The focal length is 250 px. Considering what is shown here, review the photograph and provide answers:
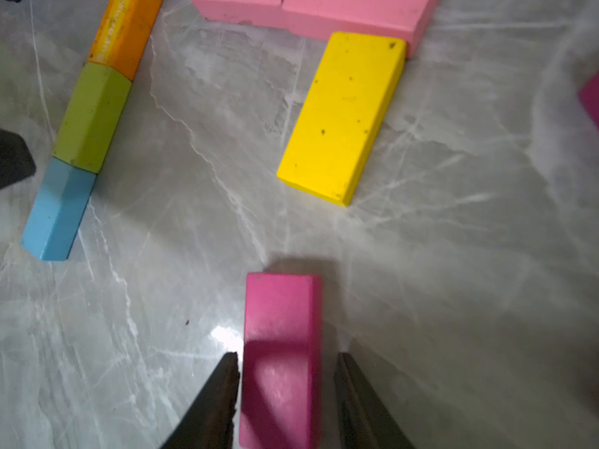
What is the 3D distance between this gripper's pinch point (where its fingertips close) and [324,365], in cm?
1.6

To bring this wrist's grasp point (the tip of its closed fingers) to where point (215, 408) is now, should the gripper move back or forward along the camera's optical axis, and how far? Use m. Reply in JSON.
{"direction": "back", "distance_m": 0.028}

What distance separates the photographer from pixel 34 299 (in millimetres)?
164

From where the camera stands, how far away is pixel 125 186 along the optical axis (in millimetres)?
150

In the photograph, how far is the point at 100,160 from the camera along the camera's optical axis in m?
0.157

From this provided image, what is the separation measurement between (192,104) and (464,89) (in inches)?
5.22

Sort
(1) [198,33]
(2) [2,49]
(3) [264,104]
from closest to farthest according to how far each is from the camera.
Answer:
(3) [264,104] < (1) [198,33] < (2) [2,49]

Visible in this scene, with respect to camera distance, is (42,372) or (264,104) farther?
(42,372)

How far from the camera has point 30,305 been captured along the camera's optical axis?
165 mm

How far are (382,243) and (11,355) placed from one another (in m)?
0.252

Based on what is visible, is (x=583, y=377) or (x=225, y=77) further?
(x=225, y=77)

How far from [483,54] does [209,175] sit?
0.127 m

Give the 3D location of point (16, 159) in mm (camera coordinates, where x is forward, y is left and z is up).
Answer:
(89, 106, 23)

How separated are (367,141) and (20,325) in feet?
0.817

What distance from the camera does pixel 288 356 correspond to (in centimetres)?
9.1

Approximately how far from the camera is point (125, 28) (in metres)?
0.148

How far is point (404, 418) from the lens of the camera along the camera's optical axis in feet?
0.302

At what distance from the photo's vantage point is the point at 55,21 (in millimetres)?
202

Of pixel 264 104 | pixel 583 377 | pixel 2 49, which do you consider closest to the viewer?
pixel 583 377

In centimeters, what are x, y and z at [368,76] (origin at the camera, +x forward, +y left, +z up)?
(9.6, -2.6, 5.2)

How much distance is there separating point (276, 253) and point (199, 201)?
5.2 cm

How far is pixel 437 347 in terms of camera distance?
9.2cm

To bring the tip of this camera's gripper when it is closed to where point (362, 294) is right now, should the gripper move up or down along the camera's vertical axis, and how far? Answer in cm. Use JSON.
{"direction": "up", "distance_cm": 2.5}

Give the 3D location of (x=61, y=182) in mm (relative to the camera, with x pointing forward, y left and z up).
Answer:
(148, 147, 24)

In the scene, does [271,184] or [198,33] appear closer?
[271,184]

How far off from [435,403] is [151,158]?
0.175 m

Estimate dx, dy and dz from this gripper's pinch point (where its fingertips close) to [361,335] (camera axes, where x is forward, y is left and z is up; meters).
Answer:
(0.004, -0.028, 0.010)
